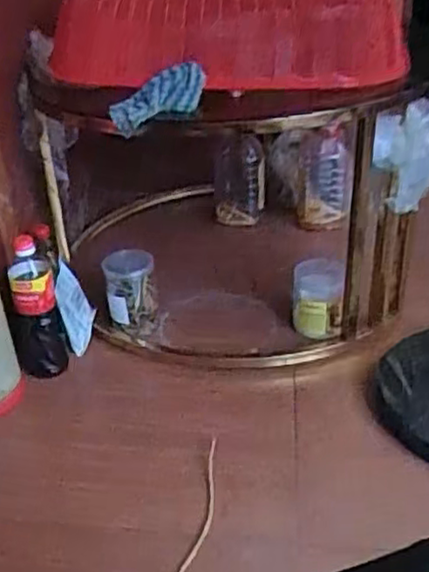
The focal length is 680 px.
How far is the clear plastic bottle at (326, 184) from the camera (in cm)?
171.6
